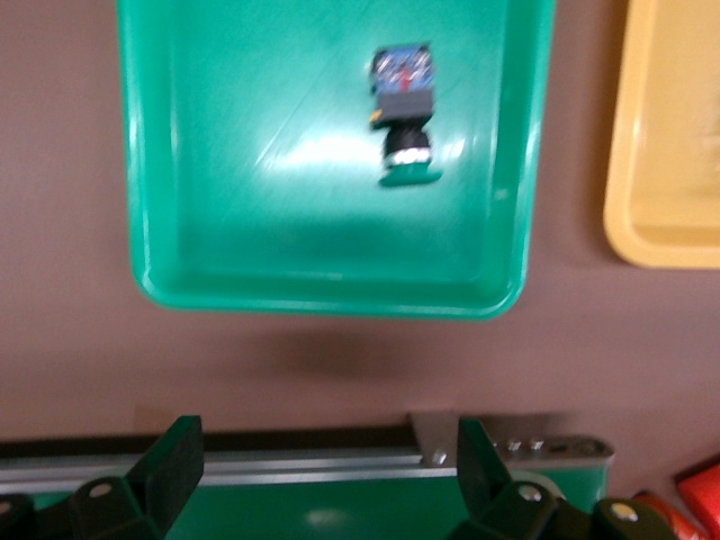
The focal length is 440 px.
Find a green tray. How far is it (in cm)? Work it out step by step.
Location: (263, 210)
Opposite edges: (127, 159), (537, 159)
Span in the image = 537 - 127 = 410 px
Real span ~ 25.2 cm
Distance = focal length * real span / span in the image = 440 * 25.2 / 410 = 27.0 cm
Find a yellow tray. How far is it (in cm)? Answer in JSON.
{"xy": [664, 182], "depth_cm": 29.2}
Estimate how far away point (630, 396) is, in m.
0.323
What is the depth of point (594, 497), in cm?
26.3
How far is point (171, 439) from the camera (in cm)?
13.1
